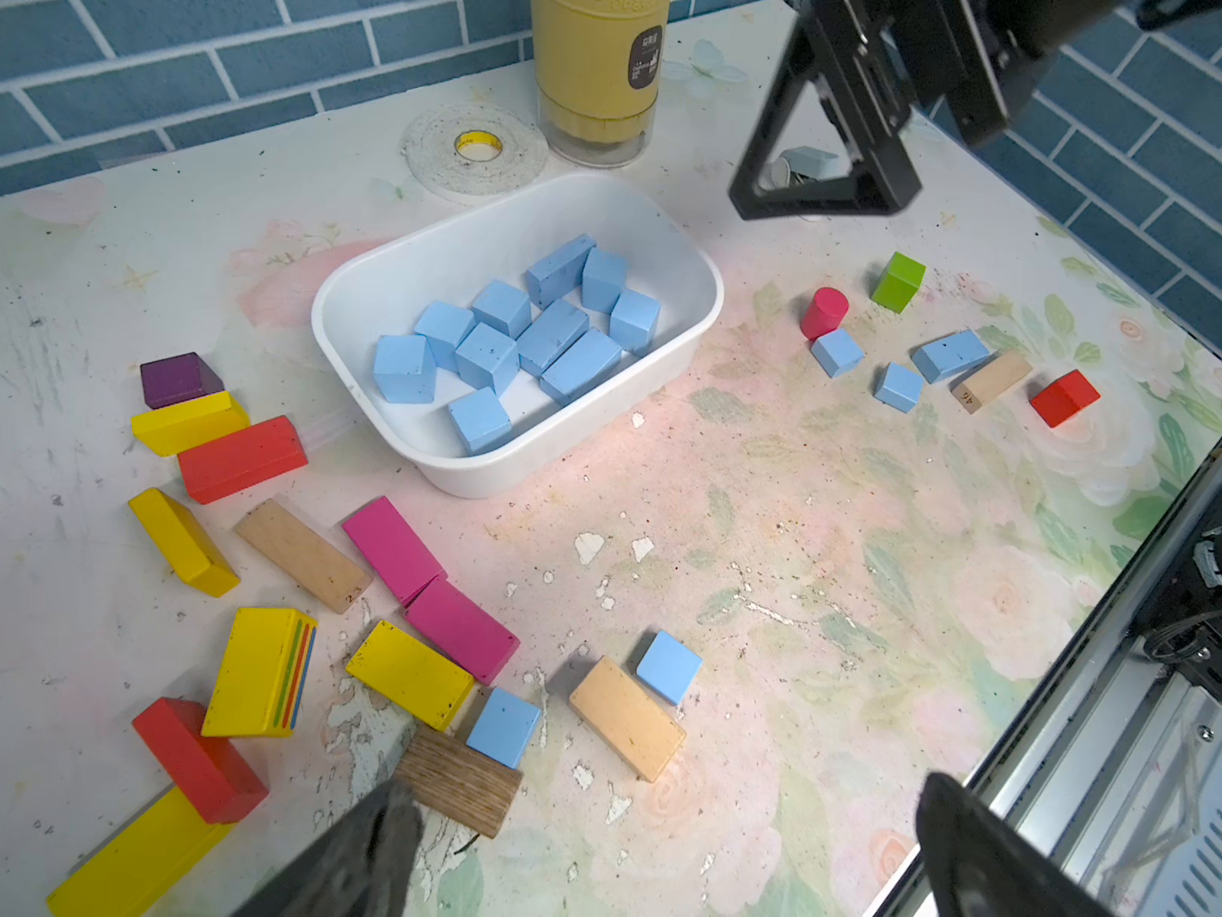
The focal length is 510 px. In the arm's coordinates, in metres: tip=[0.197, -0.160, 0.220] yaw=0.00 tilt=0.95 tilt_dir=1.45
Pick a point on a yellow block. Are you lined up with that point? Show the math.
Yellow block: pixel (169, 520)
Spot straight below the gripper: (601, 773)
Offset right in the picture ≈ -0.240 m
Offset up in the picture ≈ 0.115 m
Picture right, in the arm's axes = (cos(yaw), sin(yaw)) = (cos(0.00), sin(0.00)) = (1.000, 0.000)
Picture up, in the arm's axes = (-sin(yaw), cos(yaw)) = (0.000, 1.000)
Move = offset right × picture right + offset up × picture up = -0.240 × (1.000, 0.000) + 0.115 × (0.000, 1.000) = (-0.240, 0.115) m
New position = tip + move = (0.197, -0.160) + (-0.240, 0.115) = (-0.043, -0.045) m
Length of the move = √((-0.240)² + 0.115²) = 0.266 m
Lined up (within 0.02 m)? 0.266 ≥ 0.02, so no
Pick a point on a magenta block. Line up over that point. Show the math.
Magenta block: pixel (479, 644)
Spot straight below the gripper: (601, 773)
Offset right in the picture ≈ -0.071 m
Offset up in the picture ≈ 0.060 m
Picture right, in the arm's axes = (cos(yaw), sin(yaw)) = (cos(0.00), sin(0.00)) = (1.000, 0.000)
Picture up, in the arm's axes = (-sin(yaw), cos(yaw)) = (0.000, 1.000)
Move = offset right × picture right + offset up × picture up = -0.071 × (1.000, 0.000) + 0.060 × (0.000, 1.000) = (-0.071, 0.060) m
New position = tip + move = (0.197, -0.160) + (-0.071, 0.060) = (0.126, -0.100) m
Length of the move = √((-0.071)² + 0.060²) = 0.093 m
Lined up to begin with (within 0.02 m)? 0.093 ≥ 0.02, so no
